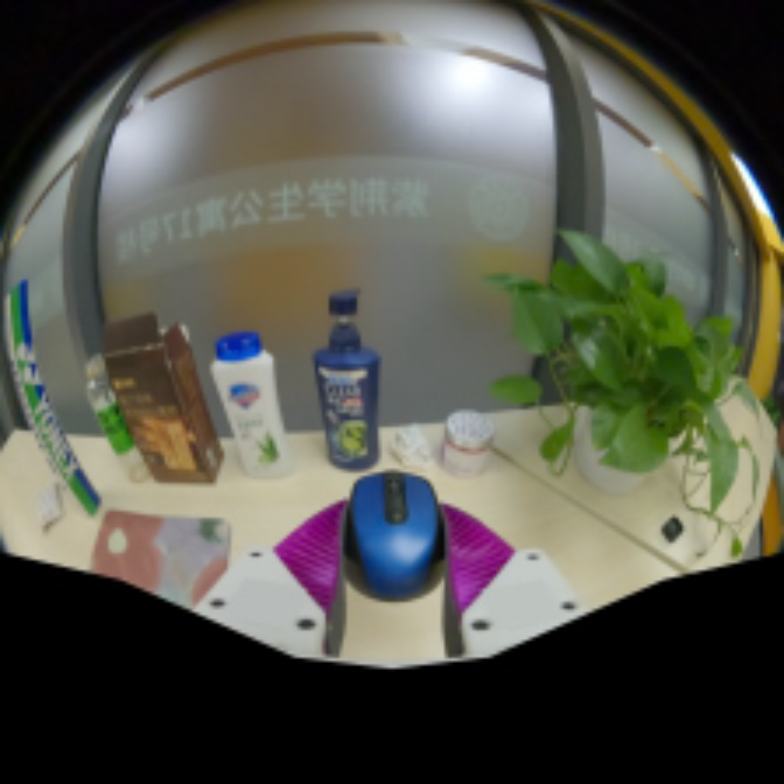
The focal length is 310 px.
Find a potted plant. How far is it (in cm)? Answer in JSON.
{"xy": [649, 386], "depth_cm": 25.1}
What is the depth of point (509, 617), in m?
0.061
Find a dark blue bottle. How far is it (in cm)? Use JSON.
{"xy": [348, 372], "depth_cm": 34.2}
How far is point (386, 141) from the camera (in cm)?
36.2
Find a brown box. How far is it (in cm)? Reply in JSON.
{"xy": [152, 376], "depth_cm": 27.8}
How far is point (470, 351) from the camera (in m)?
0.587
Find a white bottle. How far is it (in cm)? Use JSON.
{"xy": [243, 372], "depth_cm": 31.6}
